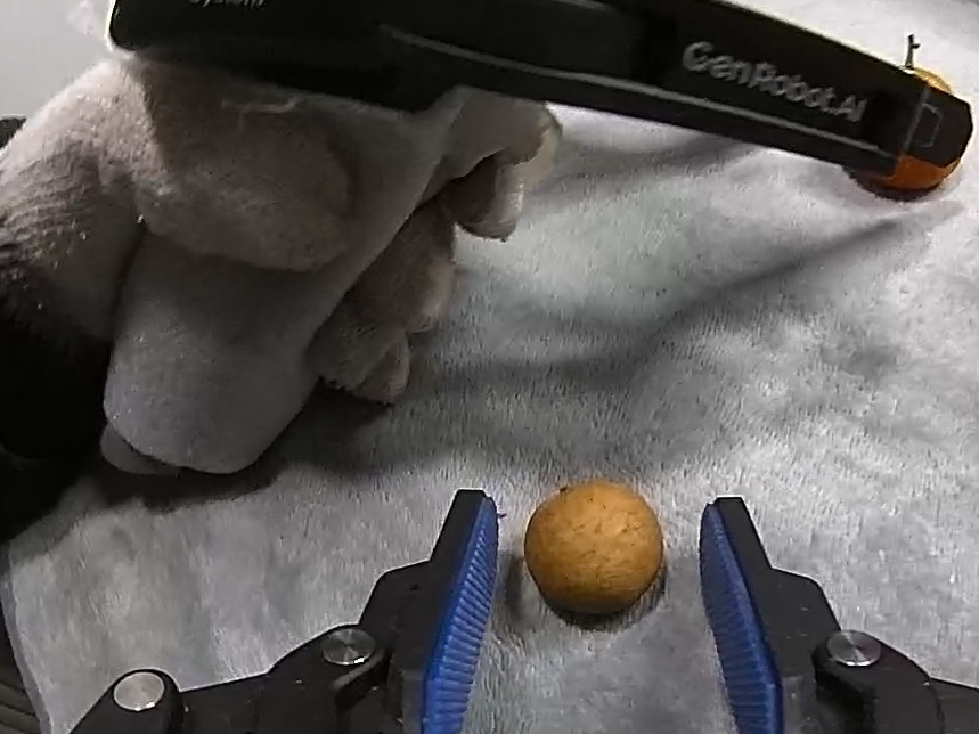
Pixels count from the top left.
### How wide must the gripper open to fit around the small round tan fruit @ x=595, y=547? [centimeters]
The physical width of the small round tan fruit @ x=595, y=547 comes out to 2.5 centimeters.

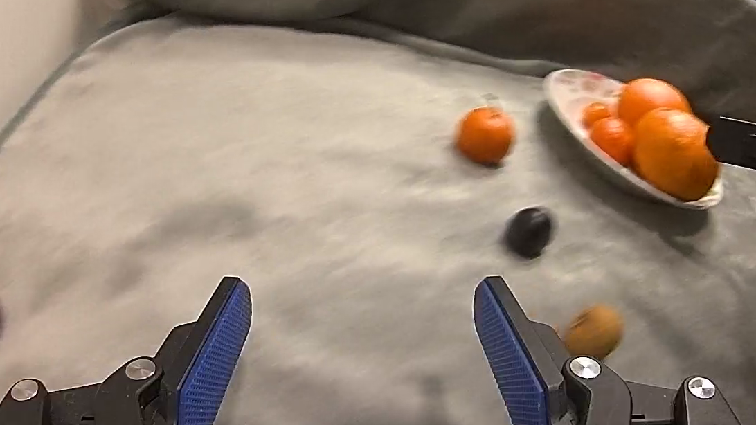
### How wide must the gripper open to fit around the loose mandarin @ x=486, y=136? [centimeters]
The physical width of the loose mandarin @ x=486, y=136 comes out to 3.7 centimeters.

